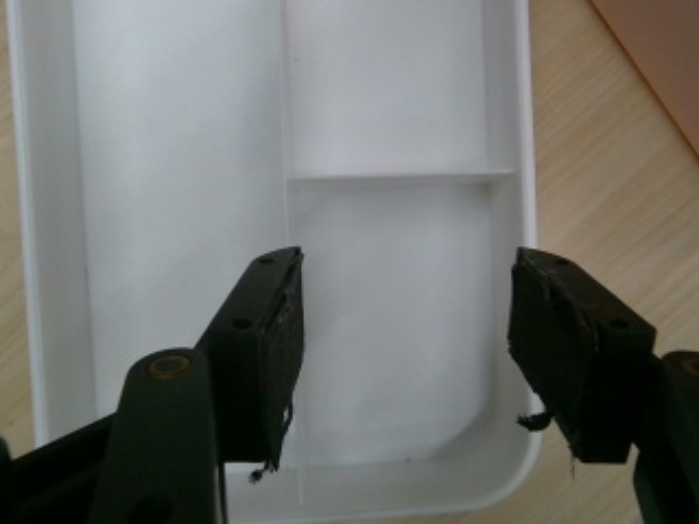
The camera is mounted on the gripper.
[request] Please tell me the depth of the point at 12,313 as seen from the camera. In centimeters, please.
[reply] Maybe 17.3 cm.
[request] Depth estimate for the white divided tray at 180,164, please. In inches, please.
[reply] Its depth is about 6.8 in.
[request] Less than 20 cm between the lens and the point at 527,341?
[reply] yep
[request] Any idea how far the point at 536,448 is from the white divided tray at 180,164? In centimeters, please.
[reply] Roughly 15.7 cm in a straight line.
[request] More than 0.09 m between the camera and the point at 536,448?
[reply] yep
